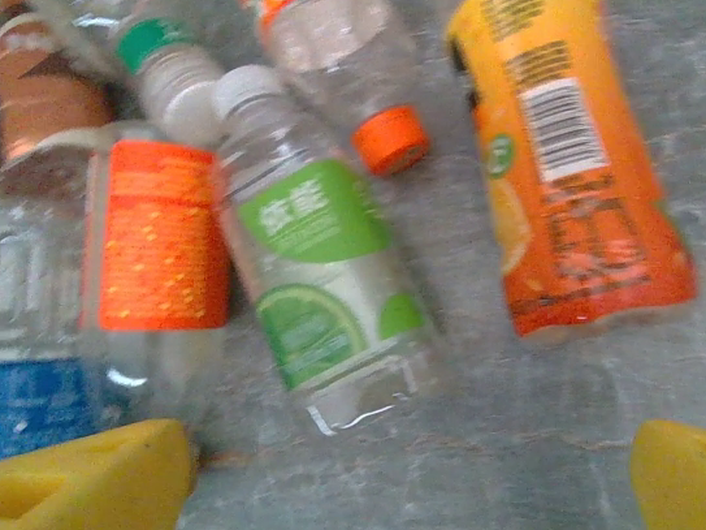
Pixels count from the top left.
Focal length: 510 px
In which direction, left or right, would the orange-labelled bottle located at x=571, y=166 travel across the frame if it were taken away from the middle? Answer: right
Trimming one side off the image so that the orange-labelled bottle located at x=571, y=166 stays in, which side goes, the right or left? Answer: left
